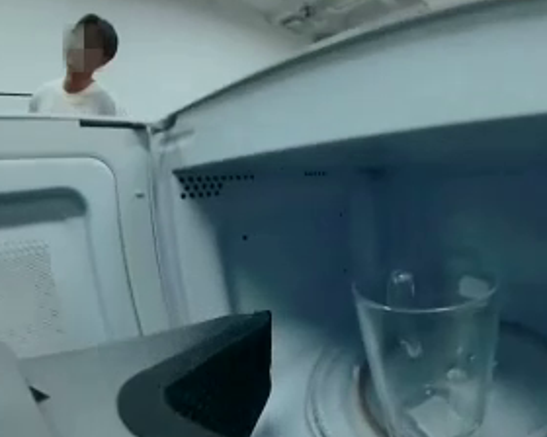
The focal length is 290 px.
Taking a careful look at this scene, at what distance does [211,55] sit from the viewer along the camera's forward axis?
10.445ft

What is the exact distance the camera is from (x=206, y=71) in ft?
10.443

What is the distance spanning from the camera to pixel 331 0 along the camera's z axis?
10.067ft

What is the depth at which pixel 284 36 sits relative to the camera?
12.110 ft

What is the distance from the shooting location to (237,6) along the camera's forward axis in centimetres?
324.1

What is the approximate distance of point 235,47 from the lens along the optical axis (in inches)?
130.99
